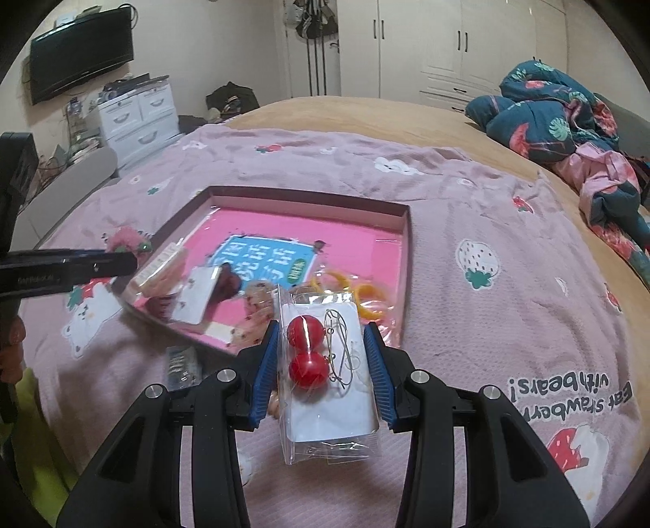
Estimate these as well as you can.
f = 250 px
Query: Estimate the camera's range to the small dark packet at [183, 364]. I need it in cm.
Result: 17.2 cm
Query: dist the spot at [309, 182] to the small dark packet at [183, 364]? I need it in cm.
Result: 32.0 cm
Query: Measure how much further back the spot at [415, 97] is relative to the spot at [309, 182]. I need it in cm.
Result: 149.5 cm
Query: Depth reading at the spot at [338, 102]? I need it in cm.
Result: 111.6 cm
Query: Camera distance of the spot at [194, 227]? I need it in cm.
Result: 33.7 cm
